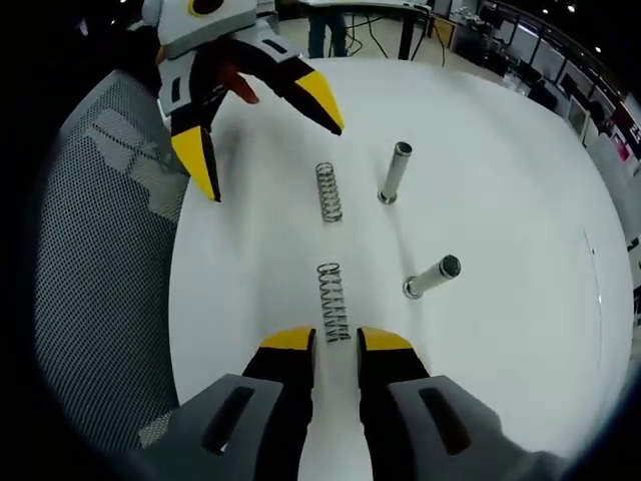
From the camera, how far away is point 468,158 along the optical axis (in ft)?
0.642

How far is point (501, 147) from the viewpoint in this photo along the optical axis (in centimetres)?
20.9

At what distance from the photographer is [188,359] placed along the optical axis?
12.1 centimetres

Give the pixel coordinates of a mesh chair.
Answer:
(100, 260)

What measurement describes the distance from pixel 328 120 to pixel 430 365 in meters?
0.180

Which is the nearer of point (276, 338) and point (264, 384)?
point (264, 384)

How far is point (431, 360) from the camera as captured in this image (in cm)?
11.8

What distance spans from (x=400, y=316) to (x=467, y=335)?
60 mm

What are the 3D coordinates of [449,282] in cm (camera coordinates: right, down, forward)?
(9.2, 3.5, 14.2)

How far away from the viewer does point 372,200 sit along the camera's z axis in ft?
0.568

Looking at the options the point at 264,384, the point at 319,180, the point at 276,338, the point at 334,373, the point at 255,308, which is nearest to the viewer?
the point at 264,384

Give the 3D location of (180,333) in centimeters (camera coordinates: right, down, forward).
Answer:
(-12.2, 7.9, 13.0)

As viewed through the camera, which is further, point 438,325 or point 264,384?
point 438,325

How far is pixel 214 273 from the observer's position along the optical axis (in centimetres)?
15.1

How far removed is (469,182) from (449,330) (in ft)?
0.485

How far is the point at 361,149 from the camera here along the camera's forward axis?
0.653 feet

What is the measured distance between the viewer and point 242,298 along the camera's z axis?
0.143 metres

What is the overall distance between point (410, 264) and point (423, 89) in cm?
30.4
